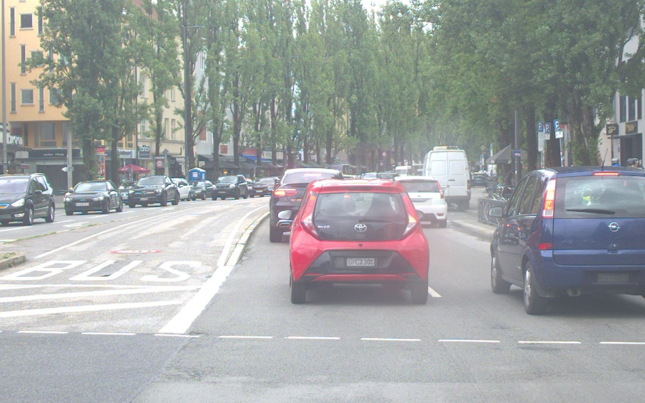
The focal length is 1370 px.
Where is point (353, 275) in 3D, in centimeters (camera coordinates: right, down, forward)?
(34, 82, 1517)

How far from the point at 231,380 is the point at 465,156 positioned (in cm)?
4773

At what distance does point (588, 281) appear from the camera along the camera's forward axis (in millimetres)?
13899

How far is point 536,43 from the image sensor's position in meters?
51.0

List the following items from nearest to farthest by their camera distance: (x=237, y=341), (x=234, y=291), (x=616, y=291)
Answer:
1. (x=237, y=341)
2. (x=616, y=291)
3. (x=234, y=291)

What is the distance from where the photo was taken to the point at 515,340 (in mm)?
12701

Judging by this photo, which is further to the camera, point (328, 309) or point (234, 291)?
point (234, 291)

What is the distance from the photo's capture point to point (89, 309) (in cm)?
1530

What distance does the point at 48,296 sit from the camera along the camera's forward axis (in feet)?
56.4

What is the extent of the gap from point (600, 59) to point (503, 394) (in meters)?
39.7

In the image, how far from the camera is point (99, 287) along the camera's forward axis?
1832 centimetres

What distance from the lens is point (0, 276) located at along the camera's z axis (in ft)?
66.1

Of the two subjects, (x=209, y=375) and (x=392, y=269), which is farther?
(x=392, y=269)

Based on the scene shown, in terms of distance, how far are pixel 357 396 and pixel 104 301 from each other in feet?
24.5

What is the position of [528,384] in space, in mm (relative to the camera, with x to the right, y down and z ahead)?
(1499, 1327, 9959)

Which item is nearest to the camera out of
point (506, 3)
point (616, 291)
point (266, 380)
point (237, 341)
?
point (266, 380)

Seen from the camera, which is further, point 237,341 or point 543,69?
point 543,69

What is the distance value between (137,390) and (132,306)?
20.3 ft

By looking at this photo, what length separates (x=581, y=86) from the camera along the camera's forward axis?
5003 cm

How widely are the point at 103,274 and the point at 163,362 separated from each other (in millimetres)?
9540

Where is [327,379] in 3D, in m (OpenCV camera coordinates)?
(0.03, 1.33, 10.28)

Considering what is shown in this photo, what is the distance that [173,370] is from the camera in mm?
10647

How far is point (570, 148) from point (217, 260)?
36.5m
